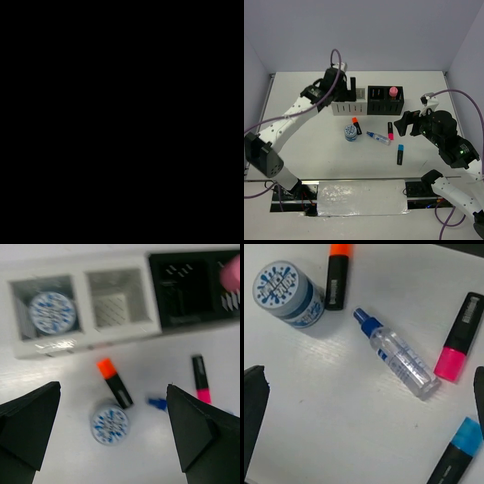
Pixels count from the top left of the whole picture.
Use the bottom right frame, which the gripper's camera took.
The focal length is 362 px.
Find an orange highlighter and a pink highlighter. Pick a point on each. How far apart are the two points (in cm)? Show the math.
Orange highlighter: at (338, 269), depth ≈ 46.7 cm
Pink highlighter: at (460, 336), depth ≈ 39.8 cm
Offset in the image plane ≈ 16.7 cm
Depth offset = 46.7 - 39.8 = 6.9 cm
Distance = sqrt(offset in the image plane^2 + depth offset^2) = sqrt(16.7^2 + 6.9^2) = 18.1 cm
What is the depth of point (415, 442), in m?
0.394
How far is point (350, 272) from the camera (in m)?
0.477
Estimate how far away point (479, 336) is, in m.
0.408
